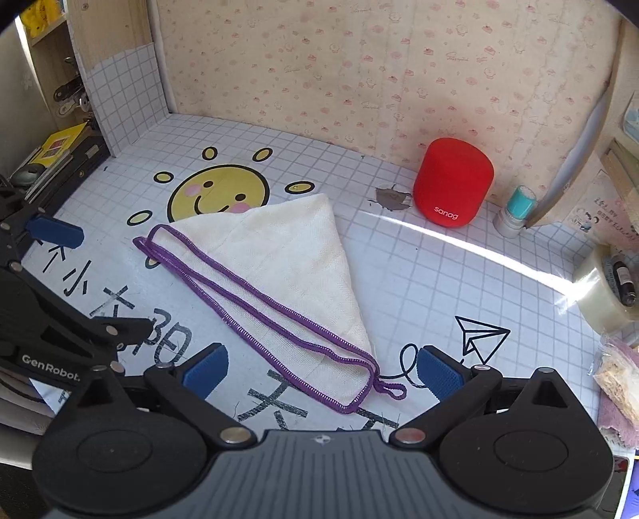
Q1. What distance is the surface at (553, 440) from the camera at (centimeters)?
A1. 4.0 centimeters.

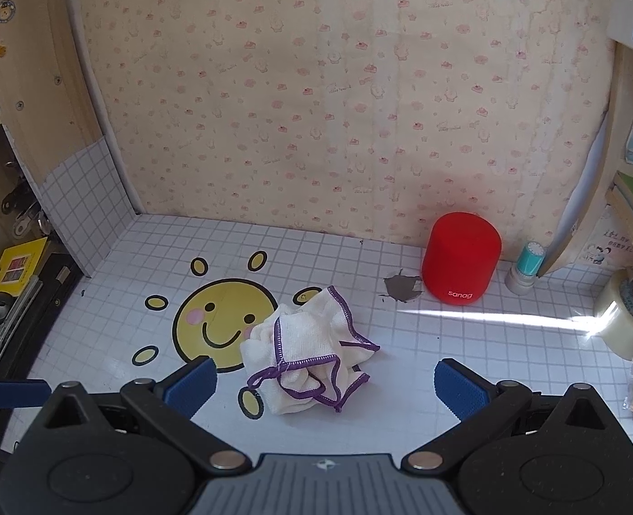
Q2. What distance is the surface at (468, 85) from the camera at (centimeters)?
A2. 25.0 centimeters.

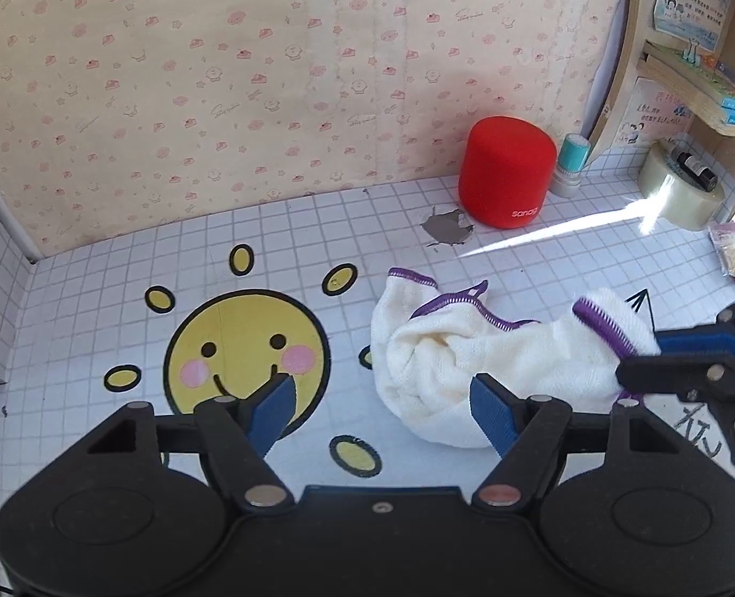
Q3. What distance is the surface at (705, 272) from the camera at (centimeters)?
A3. 30.1 centimeters.

